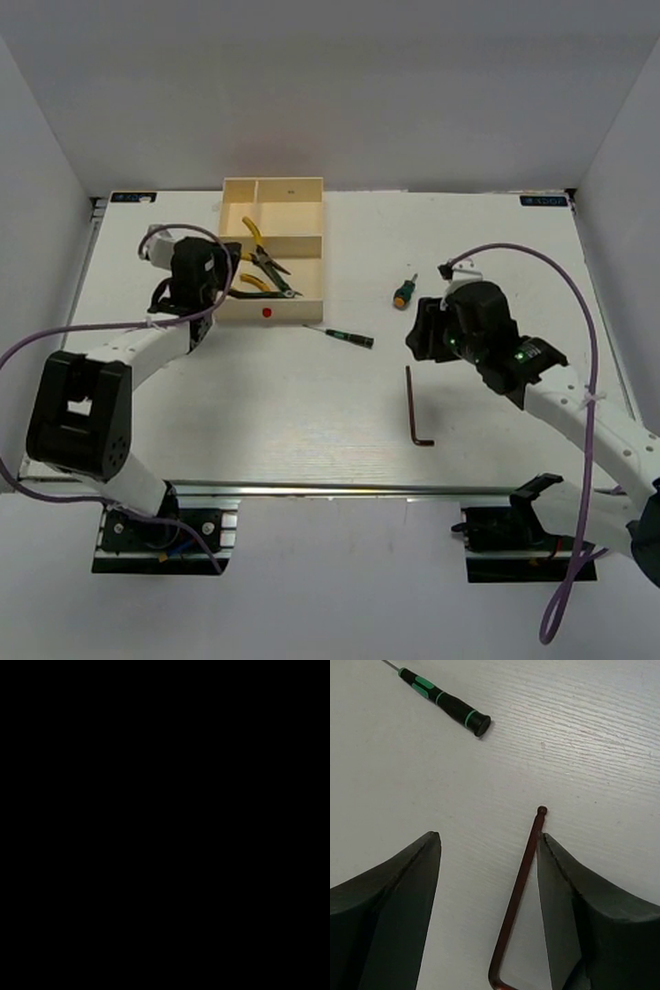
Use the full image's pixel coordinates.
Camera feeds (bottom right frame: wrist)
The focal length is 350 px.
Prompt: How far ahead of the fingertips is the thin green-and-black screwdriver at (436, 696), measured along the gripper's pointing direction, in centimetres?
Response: About 17.7 centimetres along the axis.

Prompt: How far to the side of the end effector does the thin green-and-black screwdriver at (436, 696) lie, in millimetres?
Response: Roughly 52 millimetres to the left for the thin green-and-black screwdriver at (436, 696).

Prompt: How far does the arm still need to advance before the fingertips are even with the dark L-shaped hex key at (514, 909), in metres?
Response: Around 0.030 metres forward.

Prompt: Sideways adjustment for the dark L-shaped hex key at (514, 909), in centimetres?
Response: Should be 1.6 centimetres to the right.

